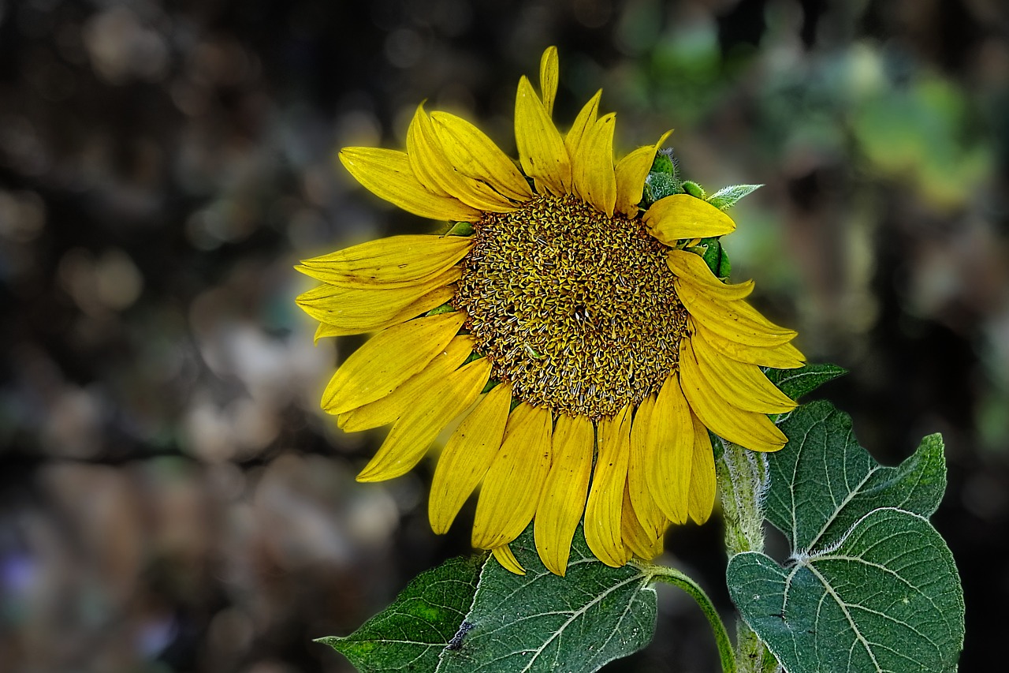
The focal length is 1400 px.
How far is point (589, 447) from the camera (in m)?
0.450
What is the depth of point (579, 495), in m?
0.441
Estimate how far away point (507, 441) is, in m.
0.460
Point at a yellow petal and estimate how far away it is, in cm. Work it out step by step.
Pixel: (388, 261)
Edges: (296, 269), (472, 244)
Span in the image = √((472 - 296)² + (269 - 244)²) = 178 px
True span ≈ 5.5 cm
Depth = focal length × true span / span in the image = 1400 × 5.5 / 178 = 43.3 cm
